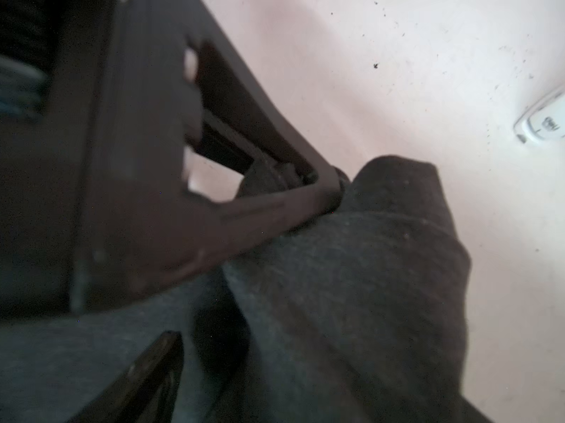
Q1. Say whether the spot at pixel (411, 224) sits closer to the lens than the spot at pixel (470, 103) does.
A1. Yes.

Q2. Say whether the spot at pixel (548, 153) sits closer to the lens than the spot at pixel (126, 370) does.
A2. No.

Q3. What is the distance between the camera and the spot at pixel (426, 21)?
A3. 18.5 cm.

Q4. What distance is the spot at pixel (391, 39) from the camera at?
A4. 18.2 cm.

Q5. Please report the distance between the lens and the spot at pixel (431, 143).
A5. 16.8 cm.

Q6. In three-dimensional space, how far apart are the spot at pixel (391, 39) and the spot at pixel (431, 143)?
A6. 8.3 cm.

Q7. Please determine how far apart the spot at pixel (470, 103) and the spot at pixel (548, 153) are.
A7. 6.4 cm.

